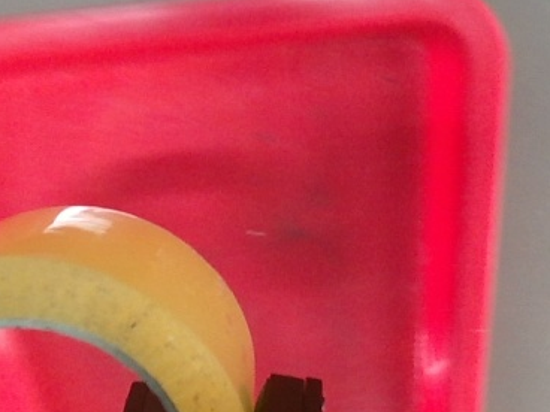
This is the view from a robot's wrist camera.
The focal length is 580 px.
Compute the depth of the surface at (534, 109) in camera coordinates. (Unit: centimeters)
26.7 cm
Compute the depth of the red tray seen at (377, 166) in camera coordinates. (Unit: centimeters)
27.4 cm
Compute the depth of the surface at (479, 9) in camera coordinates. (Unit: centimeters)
22.7 cm
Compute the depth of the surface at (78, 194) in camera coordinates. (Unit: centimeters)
27.3 cm
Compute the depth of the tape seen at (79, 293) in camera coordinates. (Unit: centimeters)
11.9 cm
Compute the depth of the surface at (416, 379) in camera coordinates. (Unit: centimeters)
32.1 cm
